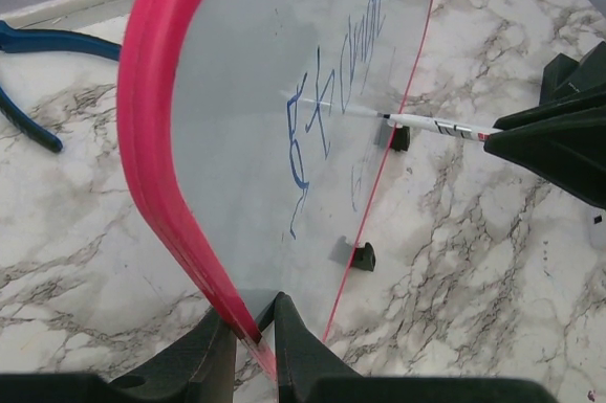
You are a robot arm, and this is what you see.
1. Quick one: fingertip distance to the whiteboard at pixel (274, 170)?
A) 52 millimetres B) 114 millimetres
A
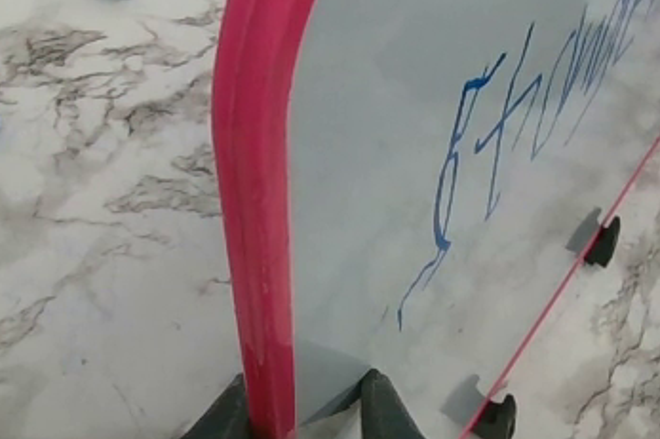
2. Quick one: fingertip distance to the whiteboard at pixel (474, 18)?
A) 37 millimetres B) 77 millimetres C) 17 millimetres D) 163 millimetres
B
